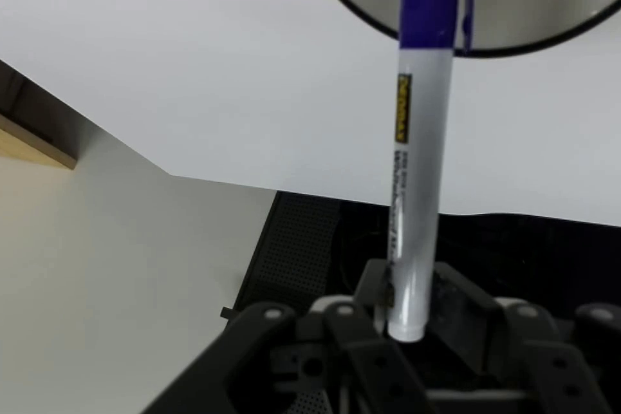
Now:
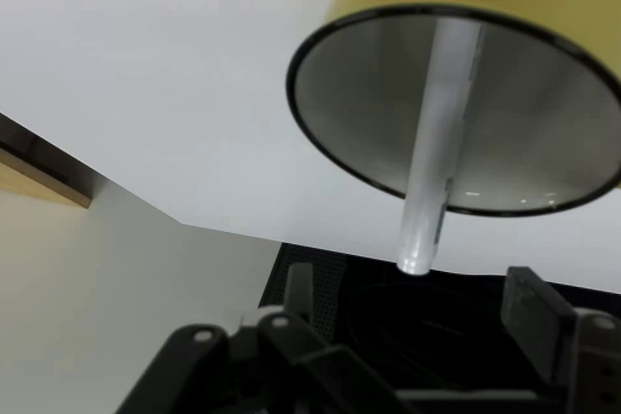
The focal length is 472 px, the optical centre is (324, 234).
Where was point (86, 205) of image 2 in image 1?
[72, 166]
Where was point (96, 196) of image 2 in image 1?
[82, 155]
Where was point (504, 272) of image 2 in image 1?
[502, 208]
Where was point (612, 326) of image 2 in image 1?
on the gripper
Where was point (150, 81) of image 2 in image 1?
out of view
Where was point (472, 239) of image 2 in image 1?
[471, 169]
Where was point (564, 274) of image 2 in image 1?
[564, 206]
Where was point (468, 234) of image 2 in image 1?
[468, 163]
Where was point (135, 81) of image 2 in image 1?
out of view
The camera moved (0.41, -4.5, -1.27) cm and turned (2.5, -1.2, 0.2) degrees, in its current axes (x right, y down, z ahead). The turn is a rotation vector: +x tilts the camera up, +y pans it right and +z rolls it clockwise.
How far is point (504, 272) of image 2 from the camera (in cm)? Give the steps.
Same point in image 1: (502, 208)
Lens distortion: small
Without the rotation = (502, 208) rotated by (-2.5, 1.2, -0.2) degrees = (513, 228)
Disparity in y = 228 - 272 = -44 px
Pixels from centre = 228 - 234 = -6 px
Depth = (focal length × move down - pixels from centre × move ahead) / disparity = (472 × (-4.5) - (-6) × (-1.27)) / (-44) = (-2124 - 7.62) / (-44) = -2131.62 / (-44) = 48.4 cm
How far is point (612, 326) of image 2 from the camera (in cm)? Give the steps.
Same point in image 1: it moves with the camera, so can't triangulate
Estimated depth ≈ 12.0 cm
